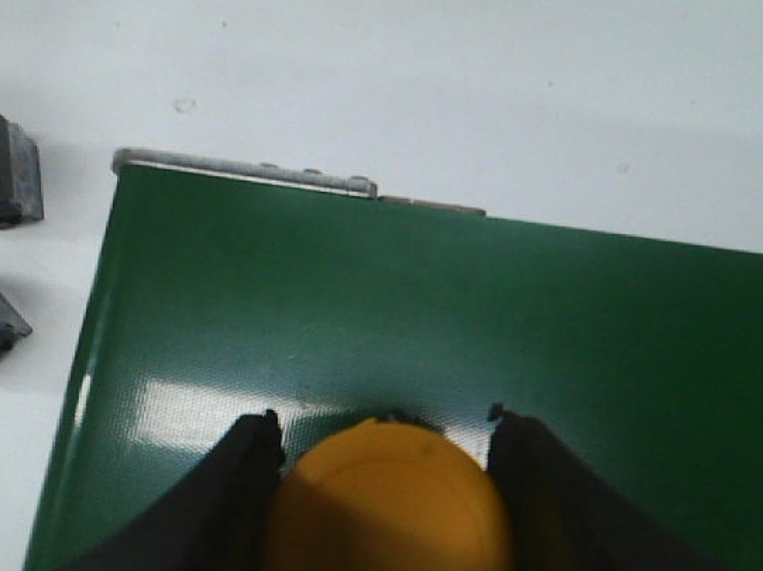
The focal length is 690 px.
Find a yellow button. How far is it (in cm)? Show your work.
Position in the image: (387, 554)
Edge pixels: (265, 547), (509, 547)
Span in pixels = 509 - 265 = 244 px
True span: about 3.8 cm
Depth = focal length * true span / span in pixels = 690 * 3.8 / 244 = 10.7 cm
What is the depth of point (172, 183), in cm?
20.3
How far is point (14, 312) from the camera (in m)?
0.260
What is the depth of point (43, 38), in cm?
28.7
